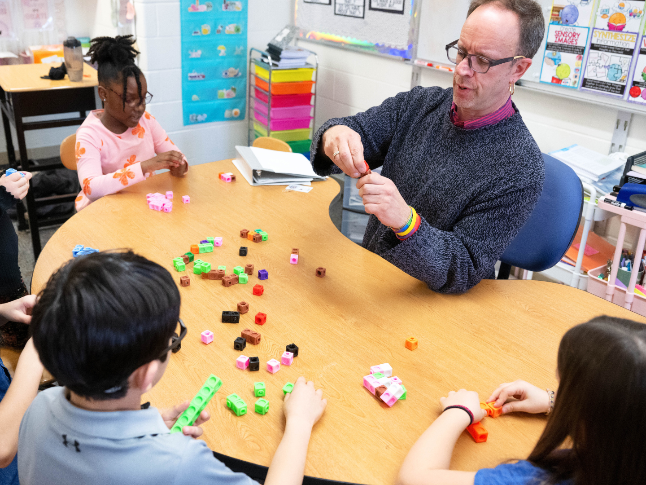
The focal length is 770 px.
In camera coordinates, the girl in pink floral shirt has a depth of 2.26 m.
In camera coordinates, the gray knit sweater at <447, 185> has a depth of 1.65 m.
In camera coordinates, the plastic bin at <283, 110> has a depth of 3.33 m.
